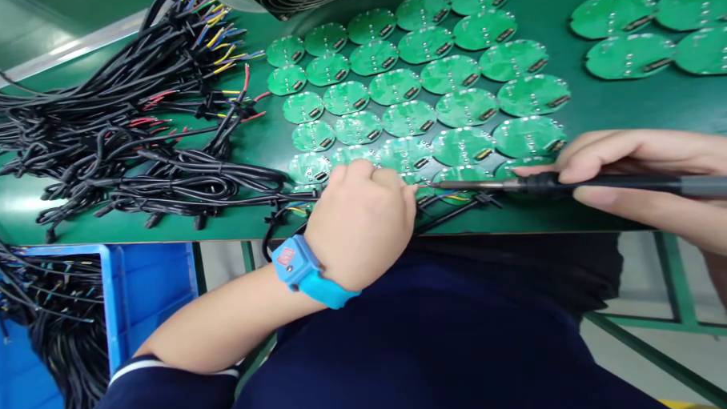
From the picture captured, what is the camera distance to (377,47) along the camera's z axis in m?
0.23

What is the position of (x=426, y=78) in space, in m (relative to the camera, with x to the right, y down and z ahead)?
(0.055, -0.149, 0.233)

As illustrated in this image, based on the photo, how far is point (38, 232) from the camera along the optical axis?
27.1cm

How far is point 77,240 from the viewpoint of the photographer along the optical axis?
0.979ft

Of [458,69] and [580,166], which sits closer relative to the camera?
[580,166]

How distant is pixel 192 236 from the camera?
27.6cm

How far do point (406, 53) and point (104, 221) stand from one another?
46.2 cm

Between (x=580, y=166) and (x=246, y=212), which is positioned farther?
(x=246, y=212)

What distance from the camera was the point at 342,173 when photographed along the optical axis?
19.9 cm

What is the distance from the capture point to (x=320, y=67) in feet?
0.78

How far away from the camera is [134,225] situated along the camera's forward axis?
28.0 centimetres

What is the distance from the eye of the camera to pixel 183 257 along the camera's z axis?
444 mm

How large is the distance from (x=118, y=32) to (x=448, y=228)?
54.2 cm

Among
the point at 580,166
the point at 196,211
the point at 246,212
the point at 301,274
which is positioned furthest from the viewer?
the point at 246,212

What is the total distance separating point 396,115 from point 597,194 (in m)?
0.15

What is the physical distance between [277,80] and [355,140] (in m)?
0.13

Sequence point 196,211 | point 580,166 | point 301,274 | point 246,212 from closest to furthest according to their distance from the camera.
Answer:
point 301,274 → point 580,166 → point 196,211 → point 246,212

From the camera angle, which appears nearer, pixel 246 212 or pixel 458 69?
pixel 458 69

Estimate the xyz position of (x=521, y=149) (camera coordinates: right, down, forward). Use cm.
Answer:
(11.9, -6.0, 23.7)

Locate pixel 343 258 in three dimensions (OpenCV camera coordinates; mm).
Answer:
(-14, 44, 165)

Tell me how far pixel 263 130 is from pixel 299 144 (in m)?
0.05

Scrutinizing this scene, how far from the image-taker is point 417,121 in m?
0.24

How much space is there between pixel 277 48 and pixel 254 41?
46mm
